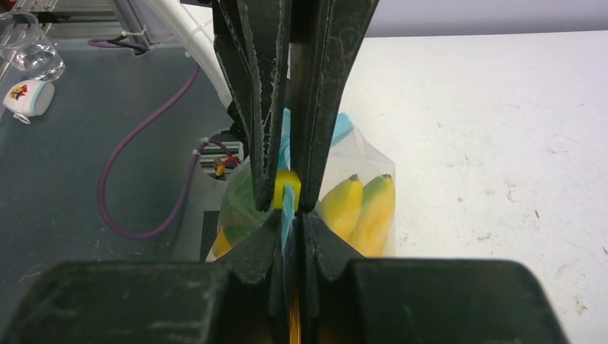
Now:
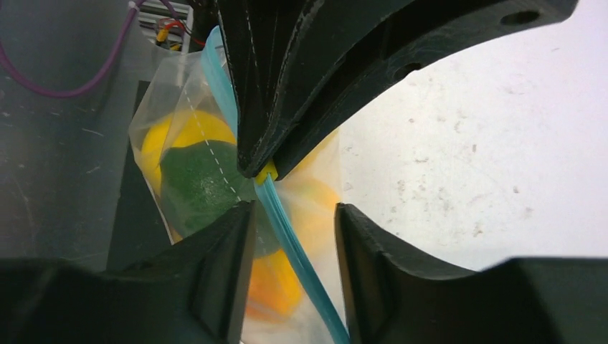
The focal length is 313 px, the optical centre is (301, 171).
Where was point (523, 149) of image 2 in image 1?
[593, 205]
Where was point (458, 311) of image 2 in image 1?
on the gripper
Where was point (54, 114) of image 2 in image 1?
[136, 253]
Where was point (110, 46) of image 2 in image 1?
[179, 187]
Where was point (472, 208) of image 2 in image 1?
[562, 280]
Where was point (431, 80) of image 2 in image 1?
[467, 158]
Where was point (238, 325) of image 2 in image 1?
on the gripper
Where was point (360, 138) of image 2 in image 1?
[413, 227]
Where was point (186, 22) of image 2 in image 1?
[237, 155]
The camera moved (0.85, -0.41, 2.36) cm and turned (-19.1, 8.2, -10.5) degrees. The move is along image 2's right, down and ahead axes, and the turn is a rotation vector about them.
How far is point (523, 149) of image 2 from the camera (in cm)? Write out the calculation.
In image 1: (593, 205)
Lens distortion: small
With the camera's turn undone = (593, 205) rotated by (19.1, -8.2, 10.5) degrees = (517, 145)
Disparity in x = 517 − 523 = -6 px, too small to triangulate
Depth by eye ≈ 49.0 cm
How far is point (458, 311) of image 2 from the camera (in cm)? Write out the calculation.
In image 1: it moves with the camera, so can't triangulate
Depth by eye ≈ 4.5 cm
